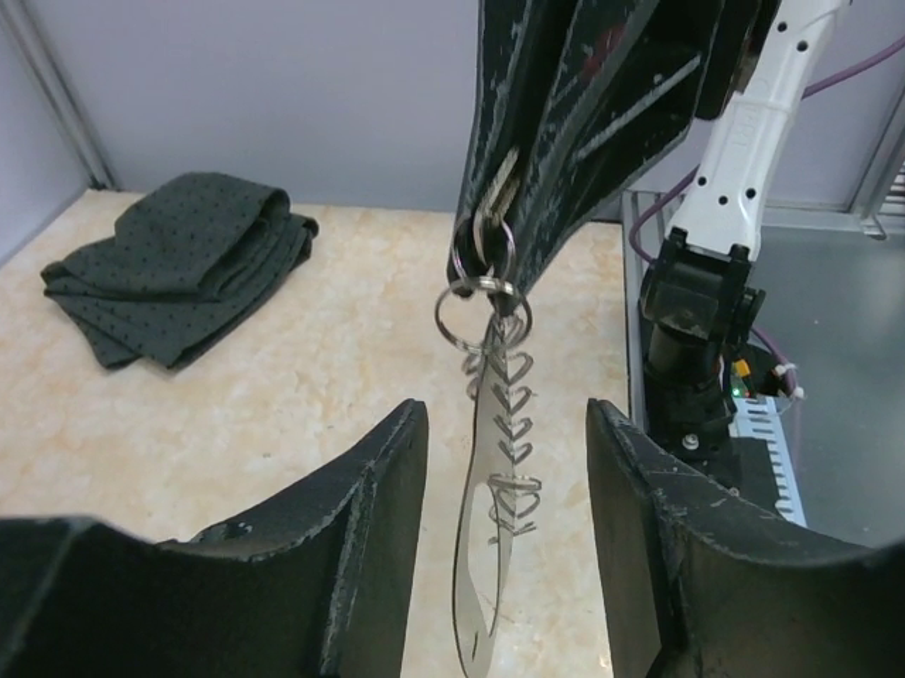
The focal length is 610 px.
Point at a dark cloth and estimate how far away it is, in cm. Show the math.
Pixel: (157, 288)
Edges: (87, 339), (279, 189)
Size in pixels = √((279 - 87)² + (339 - 189)²) = 244 px
True size ≈ 24.8 cm
Depth = focal length × true size / size in pixels = 610 × 24.8 / 244 = 62.0 cm
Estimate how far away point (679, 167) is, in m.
0.768
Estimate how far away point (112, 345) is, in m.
0.586
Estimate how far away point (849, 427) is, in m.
0.529
